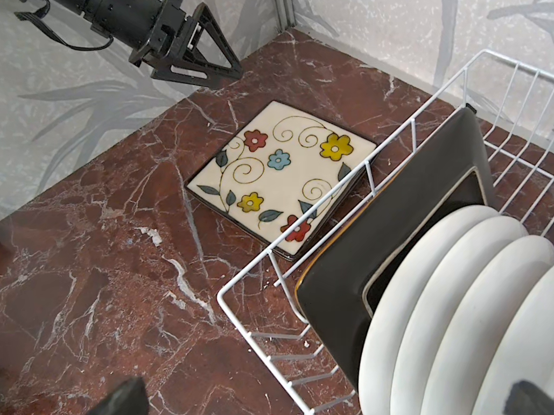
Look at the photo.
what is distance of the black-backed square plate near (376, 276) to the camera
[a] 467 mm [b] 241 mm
[b] 241 mm
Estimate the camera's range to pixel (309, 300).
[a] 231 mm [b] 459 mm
[a] 231 mm
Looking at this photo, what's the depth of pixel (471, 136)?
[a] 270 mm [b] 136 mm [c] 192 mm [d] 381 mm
[a] 270 mm
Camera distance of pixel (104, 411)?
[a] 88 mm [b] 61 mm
[a] 88 mm
